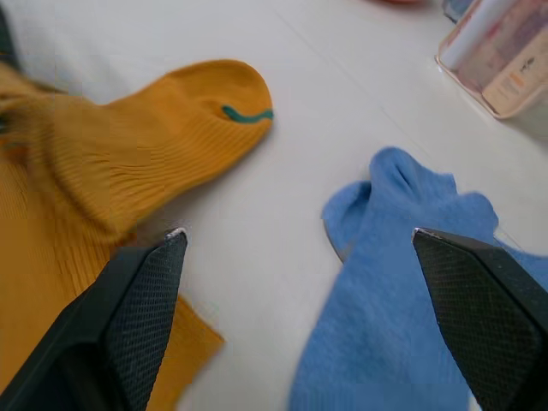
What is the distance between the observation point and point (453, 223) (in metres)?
0.22

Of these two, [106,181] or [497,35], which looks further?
[497,35]

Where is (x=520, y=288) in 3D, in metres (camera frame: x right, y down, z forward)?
(0.048, 0.016, 0.064)

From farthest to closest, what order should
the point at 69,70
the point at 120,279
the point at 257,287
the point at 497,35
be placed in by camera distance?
the point at 497,35 > the point at 69,70 > the point at 257,287 > the point at 120,279

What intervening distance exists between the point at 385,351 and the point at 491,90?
1.016ft

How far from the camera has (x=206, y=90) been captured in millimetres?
234

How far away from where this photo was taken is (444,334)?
0.09 metres

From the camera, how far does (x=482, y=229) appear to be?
0.745 ft

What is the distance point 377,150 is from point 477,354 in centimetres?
20.4

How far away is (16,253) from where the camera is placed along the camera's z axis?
139mm

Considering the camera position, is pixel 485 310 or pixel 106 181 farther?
pixel 106 181

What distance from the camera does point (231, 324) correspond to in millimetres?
160

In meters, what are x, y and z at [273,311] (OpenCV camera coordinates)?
(0.000, 0.054, 0.169)

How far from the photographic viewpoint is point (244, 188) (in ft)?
0.67

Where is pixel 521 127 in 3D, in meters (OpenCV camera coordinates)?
(0.261, -0.082, 0.346)

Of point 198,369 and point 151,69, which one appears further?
point 151,69

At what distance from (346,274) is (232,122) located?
0.393 feet

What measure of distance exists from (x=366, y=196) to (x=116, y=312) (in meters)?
0.18

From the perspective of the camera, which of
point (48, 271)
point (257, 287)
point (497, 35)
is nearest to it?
point (48, 271)

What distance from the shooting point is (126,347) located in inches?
2.47

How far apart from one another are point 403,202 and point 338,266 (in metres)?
0.07

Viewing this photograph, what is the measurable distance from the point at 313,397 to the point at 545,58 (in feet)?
1.14

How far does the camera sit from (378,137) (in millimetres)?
267
